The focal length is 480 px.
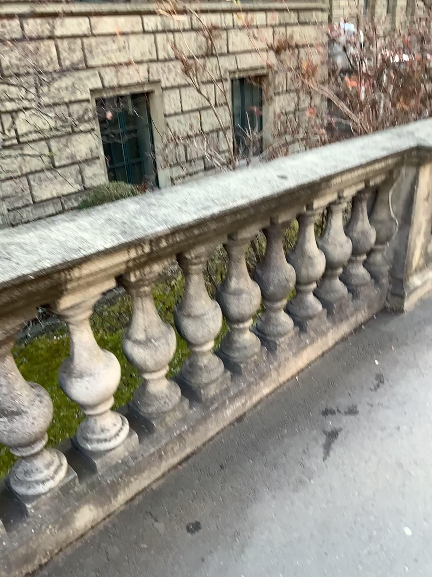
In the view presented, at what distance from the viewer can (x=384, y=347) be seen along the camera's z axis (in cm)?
267

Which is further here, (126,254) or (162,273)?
(162,273)

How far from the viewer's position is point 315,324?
253 cm

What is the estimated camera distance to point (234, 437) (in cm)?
209

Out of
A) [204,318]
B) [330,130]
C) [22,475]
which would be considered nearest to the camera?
[22,475]

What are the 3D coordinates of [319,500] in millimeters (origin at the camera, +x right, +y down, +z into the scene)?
(393, 820, 1791)

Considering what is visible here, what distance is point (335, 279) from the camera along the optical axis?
8.83 feet

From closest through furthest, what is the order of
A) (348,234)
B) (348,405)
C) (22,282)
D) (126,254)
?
(22,282)
(126,254)
(348,405)
(348,234)

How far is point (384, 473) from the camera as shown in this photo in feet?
6.23

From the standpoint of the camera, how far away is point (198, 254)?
179cm

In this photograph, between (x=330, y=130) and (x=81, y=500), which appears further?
(x=330, y=130)

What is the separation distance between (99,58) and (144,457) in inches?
60.0

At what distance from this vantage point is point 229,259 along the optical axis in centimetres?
199

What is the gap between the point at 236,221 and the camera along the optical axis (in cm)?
174

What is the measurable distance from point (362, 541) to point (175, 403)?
2.73 feet

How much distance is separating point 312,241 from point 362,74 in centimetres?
181

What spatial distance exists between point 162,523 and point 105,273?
961 millimetres

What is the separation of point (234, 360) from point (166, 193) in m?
0.83

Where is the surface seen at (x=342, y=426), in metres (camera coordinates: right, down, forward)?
(0.57, 0.65, 2.14)

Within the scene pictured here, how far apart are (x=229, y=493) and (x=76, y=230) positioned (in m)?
1.15

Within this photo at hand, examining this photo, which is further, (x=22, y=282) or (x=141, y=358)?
(x=141, y=358)

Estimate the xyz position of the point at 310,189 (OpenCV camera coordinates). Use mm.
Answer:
(409, -397, 2039)

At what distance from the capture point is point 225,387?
209cm
